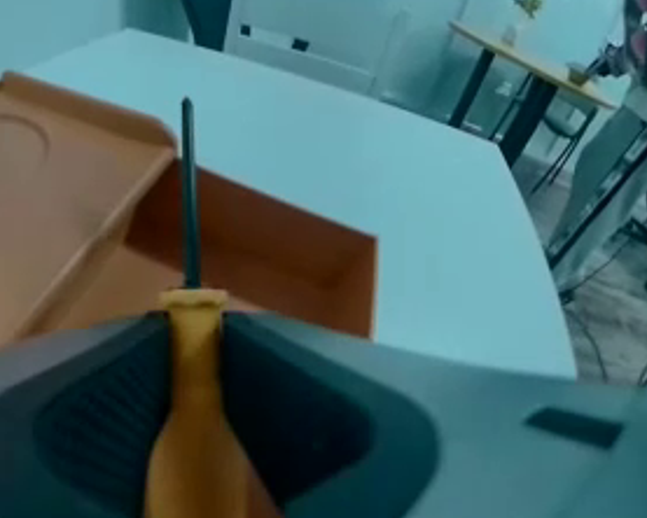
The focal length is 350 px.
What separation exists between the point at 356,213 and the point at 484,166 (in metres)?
0.24

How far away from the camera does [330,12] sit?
58.7 centimetres

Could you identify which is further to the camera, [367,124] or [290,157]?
[367,124]

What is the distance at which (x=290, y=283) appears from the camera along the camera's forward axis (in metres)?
0.23

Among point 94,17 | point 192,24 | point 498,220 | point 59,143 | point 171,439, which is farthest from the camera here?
point 192,24

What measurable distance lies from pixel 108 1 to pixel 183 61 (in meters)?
0.51

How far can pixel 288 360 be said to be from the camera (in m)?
0.09

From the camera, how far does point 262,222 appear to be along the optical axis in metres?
0.20

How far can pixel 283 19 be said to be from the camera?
0.59 meters

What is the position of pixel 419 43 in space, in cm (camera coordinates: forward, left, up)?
(217.1, -73.8, 139.0)

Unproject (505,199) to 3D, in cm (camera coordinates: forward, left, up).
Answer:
(42.6, -21.8, 5.9)

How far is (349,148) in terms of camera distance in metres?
0.38

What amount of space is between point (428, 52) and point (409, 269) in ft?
8.06

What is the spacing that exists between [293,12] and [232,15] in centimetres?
12.9

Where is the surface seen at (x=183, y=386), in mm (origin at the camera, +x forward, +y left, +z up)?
(109, 41, -42)

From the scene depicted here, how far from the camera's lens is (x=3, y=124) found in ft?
0.40

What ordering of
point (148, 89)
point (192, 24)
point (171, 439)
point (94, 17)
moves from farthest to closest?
point (192, 24) → point (94, 17) → point (148, 89) → point (171, 439)

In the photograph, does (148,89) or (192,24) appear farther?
(192,24)

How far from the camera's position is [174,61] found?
1.251 feet

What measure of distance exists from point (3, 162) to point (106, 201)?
58 millimetres

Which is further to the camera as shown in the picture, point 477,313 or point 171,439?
point 477,313

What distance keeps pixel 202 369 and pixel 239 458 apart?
33mm

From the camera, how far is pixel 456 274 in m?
0.32
